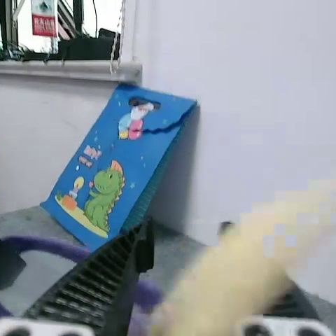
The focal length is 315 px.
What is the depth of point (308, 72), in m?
0.377
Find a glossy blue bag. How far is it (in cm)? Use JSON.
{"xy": [125, 175], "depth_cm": 47.7}
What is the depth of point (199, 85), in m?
0.483
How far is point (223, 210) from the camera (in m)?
0.475
